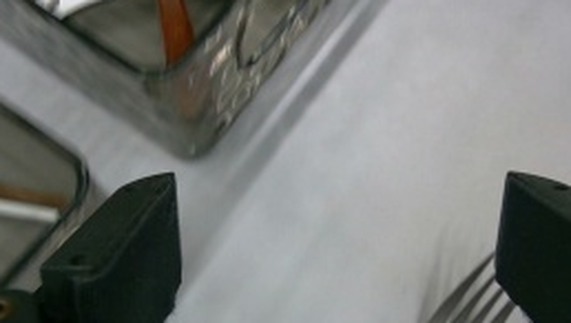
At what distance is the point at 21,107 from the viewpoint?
211 mm

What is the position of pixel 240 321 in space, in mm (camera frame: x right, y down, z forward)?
(-17, 62, 184)

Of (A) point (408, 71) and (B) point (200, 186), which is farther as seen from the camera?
(A) point (408, 71)

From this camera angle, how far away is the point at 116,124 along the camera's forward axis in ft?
0.69

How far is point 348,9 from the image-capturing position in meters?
0.23

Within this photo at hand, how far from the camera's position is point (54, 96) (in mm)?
214

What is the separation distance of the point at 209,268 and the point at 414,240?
0.278 ft

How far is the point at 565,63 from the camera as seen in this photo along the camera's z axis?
0.23 meters

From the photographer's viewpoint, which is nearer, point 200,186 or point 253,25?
point 253,25

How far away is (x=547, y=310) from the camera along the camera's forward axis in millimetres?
84

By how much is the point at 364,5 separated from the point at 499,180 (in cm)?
10.6

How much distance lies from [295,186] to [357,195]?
0.03m

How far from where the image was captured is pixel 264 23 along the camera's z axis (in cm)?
17.4

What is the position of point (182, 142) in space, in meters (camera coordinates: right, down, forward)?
(-0.040, -0.007, 0.190)

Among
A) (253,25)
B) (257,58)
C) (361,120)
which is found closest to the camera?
(253,25)

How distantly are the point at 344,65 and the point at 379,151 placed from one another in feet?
0.15

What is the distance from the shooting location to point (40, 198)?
7.61 inches

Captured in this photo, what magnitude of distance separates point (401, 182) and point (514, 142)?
5.7 cm

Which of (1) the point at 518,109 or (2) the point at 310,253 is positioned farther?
(1) the point at 518,109

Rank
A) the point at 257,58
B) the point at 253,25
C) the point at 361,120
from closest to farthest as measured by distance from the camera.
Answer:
1. the point at 253,25
2. the point at 257,58
3. the point at 361,120

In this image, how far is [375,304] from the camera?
0.19 metres

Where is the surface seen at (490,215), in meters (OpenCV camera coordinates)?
(0.088, 0.023, 0.202)

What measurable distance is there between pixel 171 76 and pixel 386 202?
0.355 feet
